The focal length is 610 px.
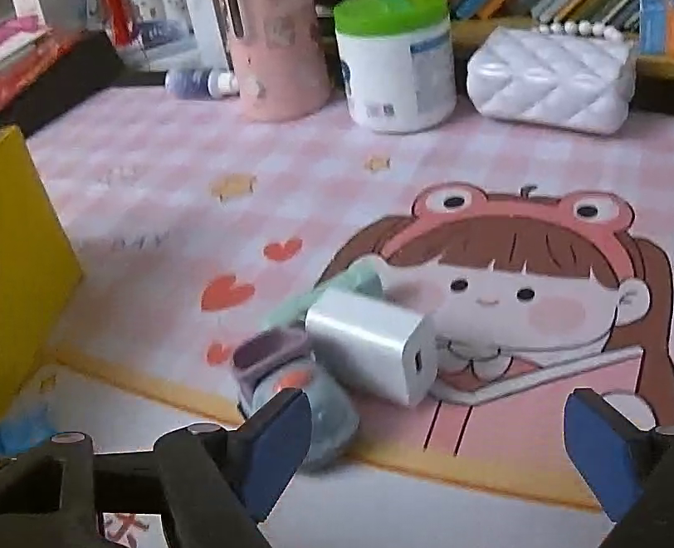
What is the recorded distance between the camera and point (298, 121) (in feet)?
1.810

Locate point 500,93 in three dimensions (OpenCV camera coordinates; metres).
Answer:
(0.123, -0.139, 0.450)

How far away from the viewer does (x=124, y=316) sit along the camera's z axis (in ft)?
1.239

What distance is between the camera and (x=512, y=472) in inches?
9.53

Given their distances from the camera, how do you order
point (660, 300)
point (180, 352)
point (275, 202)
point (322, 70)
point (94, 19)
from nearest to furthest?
point (660, 300)
point (180, 352)
point (275, 202)
point (322, 70)
point (94, 19)

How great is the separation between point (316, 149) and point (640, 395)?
0.332 m

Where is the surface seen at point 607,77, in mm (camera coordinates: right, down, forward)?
(189, -141, 396)

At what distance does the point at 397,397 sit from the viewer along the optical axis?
0.900 feet

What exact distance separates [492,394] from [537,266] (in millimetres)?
96

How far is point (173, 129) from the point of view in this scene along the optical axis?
599 mm

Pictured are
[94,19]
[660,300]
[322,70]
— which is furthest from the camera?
[94,19]

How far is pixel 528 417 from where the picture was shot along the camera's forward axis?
0.262 m

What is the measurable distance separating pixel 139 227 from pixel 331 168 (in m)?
0.156

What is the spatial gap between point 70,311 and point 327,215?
7.43 inches

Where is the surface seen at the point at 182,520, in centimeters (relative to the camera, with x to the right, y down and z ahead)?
(-2.0, 3.1, 7.2)

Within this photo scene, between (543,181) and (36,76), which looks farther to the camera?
(36,76)

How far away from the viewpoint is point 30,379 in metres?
0.348

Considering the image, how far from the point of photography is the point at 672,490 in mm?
70

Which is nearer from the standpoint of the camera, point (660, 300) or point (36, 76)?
point (660, 300)

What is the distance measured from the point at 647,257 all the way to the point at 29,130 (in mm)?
698

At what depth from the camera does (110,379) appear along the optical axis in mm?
336

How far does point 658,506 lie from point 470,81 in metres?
0.438

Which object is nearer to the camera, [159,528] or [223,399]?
[159,528]
